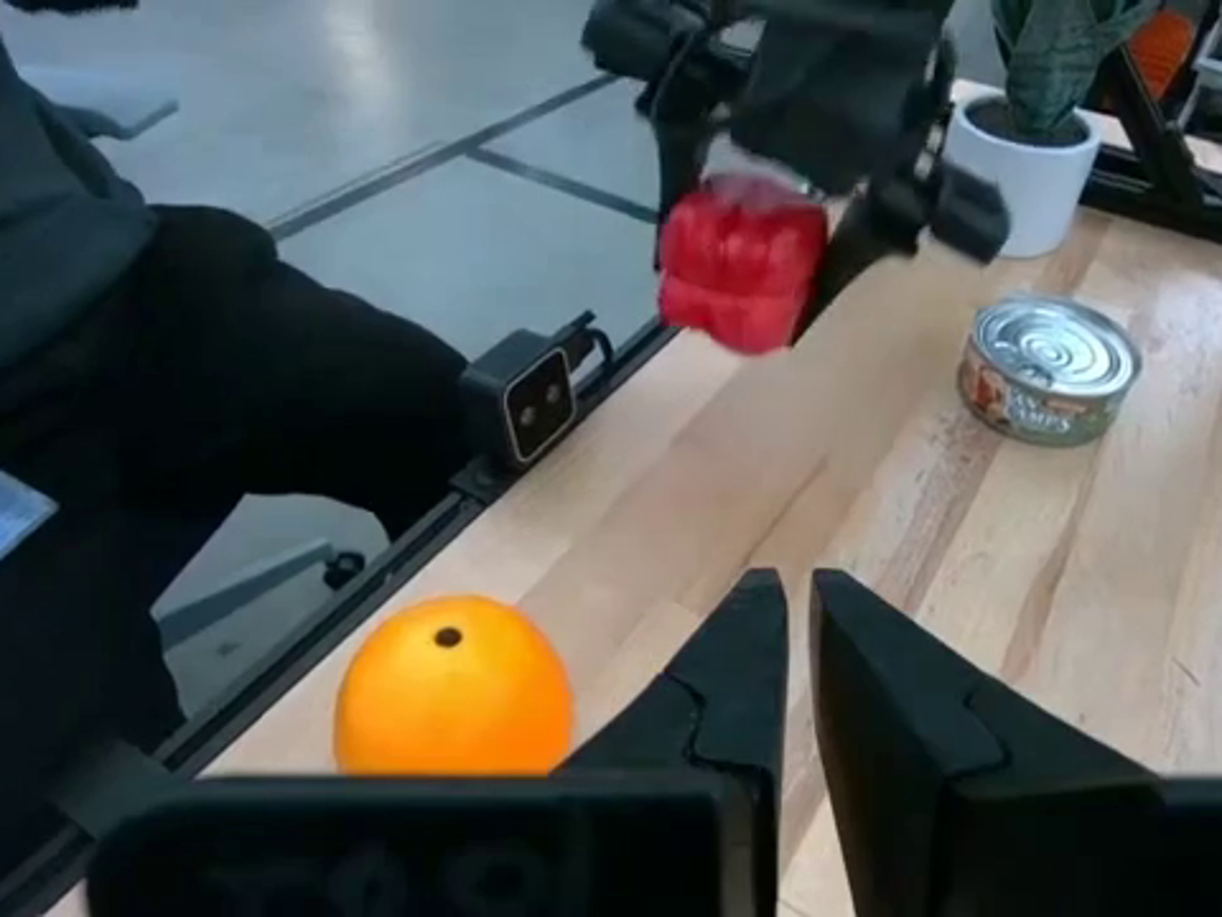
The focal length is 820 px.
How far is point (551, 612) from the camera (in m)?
0.328
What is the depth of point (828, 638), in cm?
9.0
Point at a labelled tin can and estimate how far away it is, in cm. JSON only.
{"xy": [1052, 357], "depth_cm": 41.1}
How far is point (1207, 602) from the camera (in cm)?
35.0
